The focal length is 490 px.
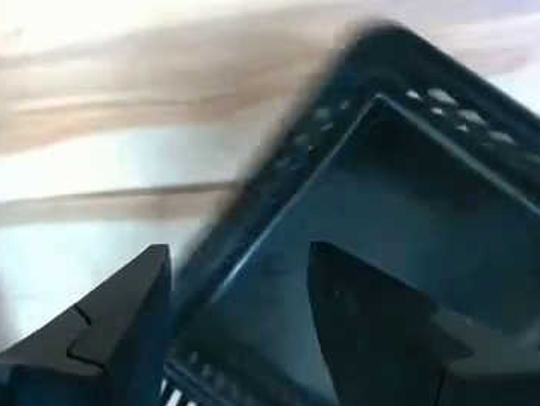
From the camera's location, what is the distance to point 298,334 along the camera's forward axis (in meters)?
0.181

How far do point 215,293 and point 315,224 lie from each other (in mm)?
43

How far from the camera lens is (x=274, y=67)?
0.141 metres

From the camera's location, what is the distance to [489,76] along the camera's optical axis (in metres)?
0.143

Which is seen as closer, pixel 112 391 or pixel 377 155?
pixel 112 391

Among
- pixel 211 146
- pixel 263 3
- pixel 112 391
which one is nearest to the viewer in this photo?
pixel 112 391

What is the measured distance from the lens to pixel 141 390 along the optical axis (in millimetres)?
76

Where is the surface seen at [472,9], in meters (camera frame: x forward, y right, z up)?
(0.134, 0.052, 0.050)

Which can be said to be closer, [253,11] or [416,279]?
[253,11]

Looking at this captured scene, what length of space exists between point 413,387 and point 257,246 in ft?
0.325

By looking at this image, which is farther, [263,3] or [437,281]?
[437,281]

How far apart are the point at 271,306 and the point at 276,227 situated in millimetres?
32

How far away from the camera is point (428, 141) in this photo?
14.8cm

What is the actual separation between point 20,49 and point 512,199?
0.153 m

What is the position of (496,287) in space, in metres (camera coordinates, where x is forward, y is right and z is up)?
(0.169, 0.071, -0.026)

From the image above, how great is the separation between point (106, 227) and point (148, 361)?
3.77 inches

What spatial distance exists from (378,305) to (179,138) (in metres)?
0.093

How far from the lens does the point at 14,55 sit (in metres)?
0.135

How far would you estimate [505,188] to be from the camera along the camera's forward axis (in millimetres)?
155

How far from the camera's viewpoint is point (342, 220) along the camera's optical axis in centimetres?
16.0

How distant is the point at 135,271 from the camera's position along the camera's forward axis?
8.8 cm

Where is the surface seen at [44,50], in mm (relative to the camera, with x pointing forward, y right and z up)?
(135, -67, 45)

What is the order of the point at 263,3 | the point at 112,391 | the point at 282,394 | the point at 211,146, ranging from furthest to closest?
the point at 282,394
the point at 211,146
the point at 263,3
the point at 112,391
